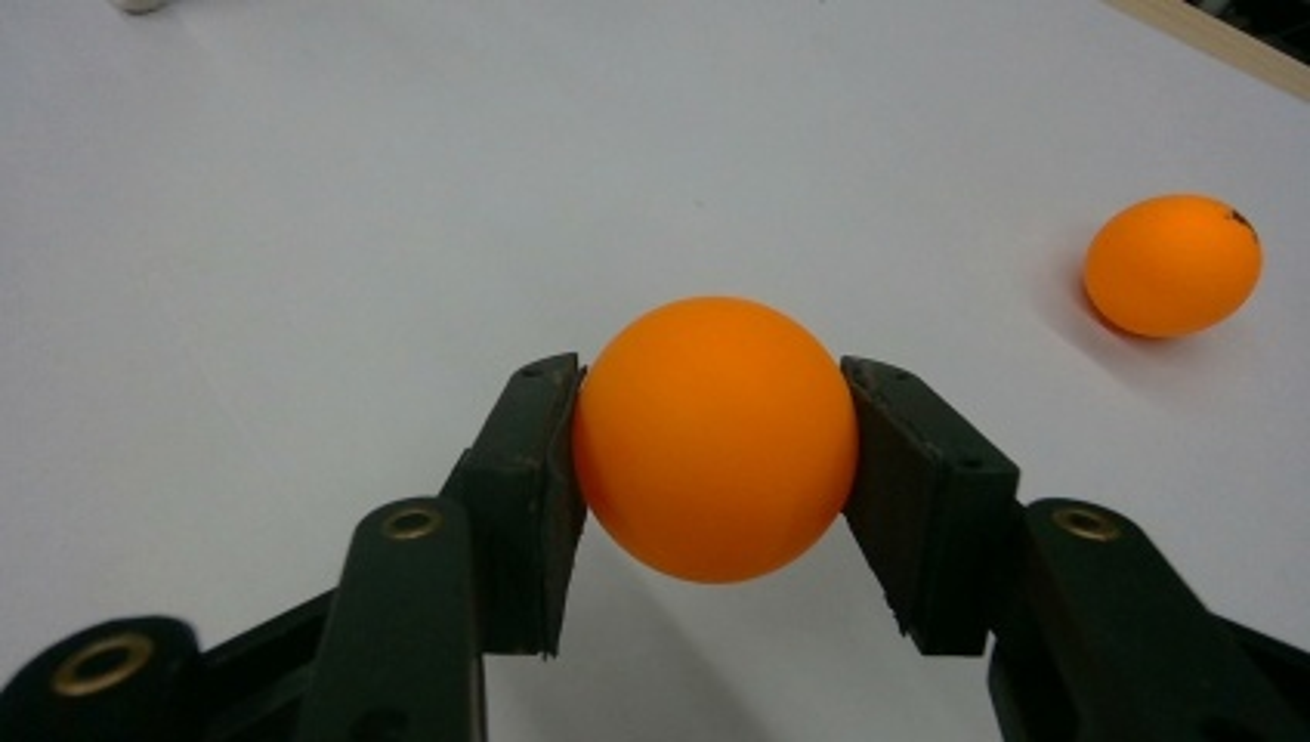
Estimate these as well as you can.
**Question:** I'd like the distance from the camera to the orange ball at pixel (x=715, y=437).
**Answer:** Roughly 73 millimetres

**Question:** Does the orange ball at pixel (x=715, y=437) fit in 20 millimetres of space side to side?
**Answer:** No

